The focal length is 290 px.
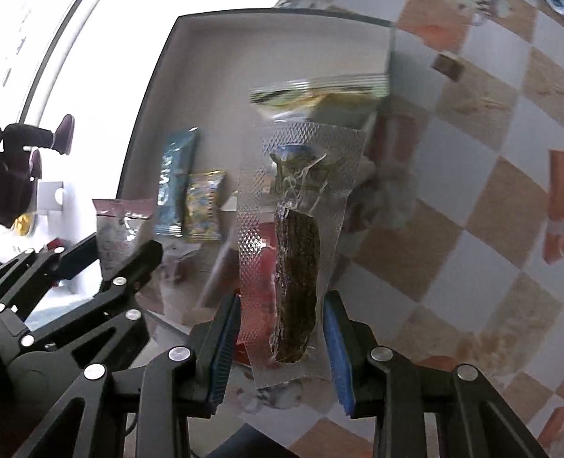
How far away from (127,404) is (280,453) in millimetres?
319

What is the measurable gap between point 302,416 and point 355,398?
221mm

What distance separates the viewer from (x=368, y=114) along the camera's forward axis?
151 millimetres

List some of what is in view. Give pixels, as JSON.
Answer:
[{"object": "clear embossed pouch", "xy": [297, 233]}]

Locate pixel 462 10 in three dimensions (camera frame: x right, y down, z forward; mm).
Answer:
(180, -212, 177)

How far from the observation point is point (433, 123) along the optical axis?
204 millimetres

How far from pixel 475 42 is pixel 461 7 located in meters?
0.046

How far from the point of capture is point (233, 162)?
241mm

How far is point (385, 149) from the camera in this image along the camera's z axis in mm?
219

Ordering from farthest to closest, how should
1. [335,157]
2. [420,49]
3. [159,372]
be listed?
[420,49], [335,157], [159,372]

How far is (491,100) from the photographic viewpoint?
7.16 inches

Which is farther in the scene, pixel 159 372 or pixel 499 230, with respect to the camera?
pixel 499 230

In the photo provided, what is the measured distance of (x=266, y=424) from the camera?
0.257 m

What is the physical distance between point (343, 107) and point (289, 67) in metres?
0.109

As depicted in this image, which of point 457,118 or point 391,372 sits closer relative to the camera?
point 391,372

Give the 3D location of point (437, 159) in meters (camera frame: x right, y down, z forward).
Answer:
(0.127, -0.056, 0.204)

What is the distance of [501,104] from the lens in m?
0.178

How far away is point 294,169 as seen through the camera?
148 millimetres
